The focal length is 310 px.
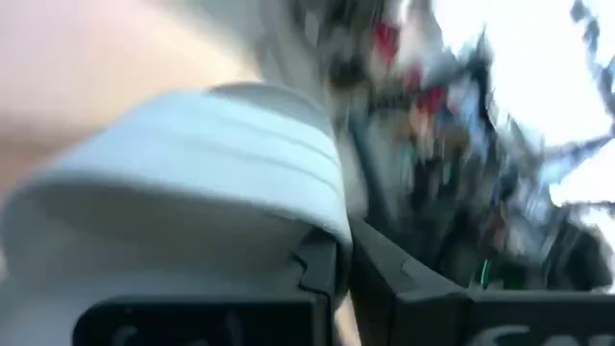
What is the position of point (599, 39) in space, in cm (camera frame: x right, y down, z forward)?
(225.9, -106.3, 241.4)

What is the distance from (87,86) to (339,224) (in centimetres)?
43.0

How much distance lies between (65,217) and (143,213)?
2.3 centimetres

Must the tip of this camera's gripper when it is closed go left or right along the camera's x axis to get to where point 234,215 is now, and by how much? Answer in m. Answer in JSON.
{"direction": "left", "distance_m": 0.033}

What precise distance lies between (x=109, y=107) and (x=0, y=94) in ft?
0.35

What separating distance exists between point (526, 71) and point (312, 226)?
330.0 cm

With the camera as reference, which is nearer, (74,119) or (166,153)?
(166,153)

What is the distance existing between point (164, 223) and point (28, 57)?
386mm

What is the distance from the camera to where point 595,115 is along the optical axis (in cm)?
238.7

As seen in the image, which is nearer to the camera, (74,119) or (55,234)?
(55,234)

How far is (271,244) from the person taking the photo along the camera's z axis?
101mm

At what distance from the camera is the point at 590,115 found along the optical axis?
2.40 m

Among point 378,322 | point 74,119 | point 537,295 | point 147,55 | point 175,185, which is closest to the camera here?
point 537,295

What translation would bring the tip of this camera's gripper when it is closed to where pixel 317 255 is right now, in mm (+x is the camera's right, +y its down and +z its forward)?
(-8, 0, -34)

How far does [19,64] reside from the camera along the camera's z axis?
0.33 metres

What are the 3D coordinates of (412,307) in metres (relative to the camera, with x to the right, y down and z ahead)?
(0.016, 0.021, 0.049)

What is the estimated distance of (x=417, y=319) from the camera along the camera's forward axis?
47mm

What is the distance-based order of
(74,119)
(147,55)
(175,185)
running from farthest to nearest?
(147,55) → (74,119) → (175,185)

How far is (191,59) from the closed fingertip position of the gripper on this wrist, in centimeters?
59.3

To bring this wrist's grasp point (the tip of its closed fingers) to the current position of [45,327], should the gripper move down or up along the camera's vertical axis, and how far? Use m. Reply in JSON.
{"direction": "down", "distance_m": 0.029}

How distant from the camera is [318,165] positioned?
0.354 ft

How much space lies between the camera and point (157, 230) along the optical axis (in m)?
0.10

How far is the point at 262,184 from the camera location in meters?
0.09

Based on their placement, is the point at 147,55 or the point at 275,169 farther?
the point at 147,55

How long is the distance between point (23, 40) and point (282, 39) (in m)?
2.98

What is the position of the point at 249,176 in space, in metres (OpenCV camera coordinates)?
(-0.018, 0.000, 0.094)

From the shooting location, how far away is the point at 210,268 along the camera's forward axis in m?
0.10
